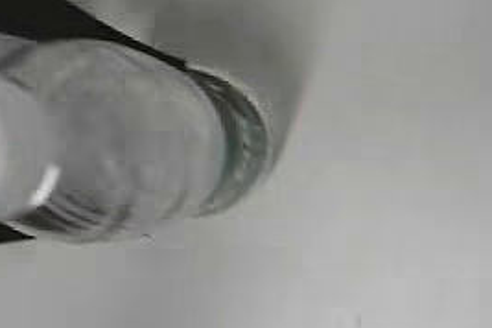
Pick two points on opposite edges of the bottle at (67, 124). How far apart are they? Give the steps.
Real span: about 5.0 cm
Edge pixels: (67, 41), (67, 240)
Span in pixels = 240 - 41 = 199 px
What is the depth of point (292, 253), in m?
0.351
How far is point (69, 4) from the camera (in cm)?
26.9
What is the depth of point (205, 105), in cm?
26.5
